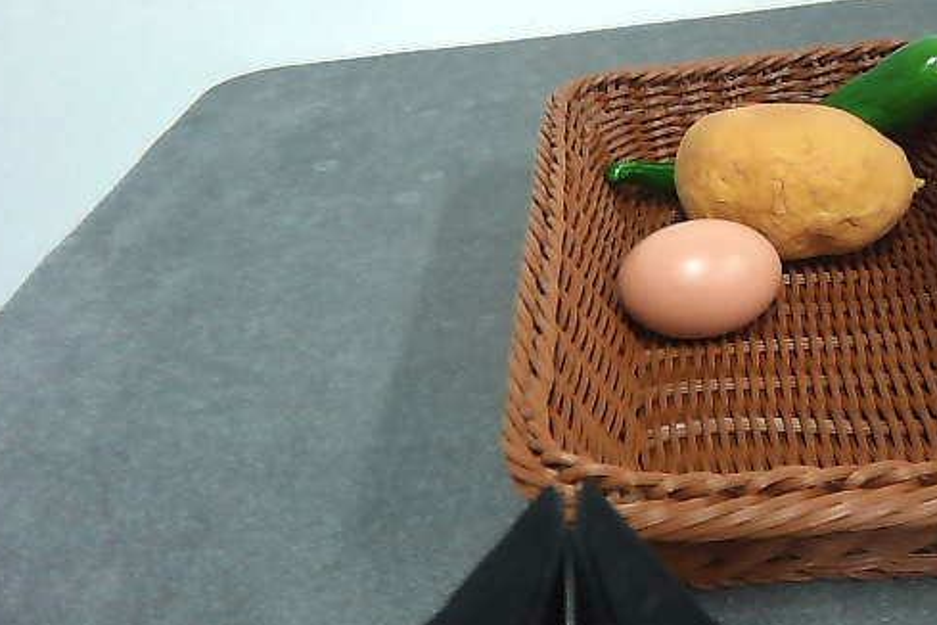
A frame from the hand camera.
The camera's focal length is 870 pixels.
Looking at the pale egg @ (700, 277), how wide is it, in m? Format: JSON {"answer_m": 0.043}
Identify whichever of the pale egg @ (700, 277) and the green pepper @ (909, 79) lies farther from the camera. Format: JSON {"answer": "green pepper"}
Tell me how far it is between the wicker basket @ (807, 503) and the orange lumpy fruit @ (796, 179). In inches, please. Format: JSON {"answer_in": 6.5}
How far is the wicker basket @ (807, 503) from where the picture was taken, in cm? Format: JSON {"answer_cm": 19.2}
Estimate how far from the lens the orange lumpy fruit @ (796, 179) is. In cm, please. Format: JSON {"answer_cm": 32.6}
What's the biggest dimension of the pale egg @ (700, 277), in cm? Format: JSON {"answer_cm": 6.0}
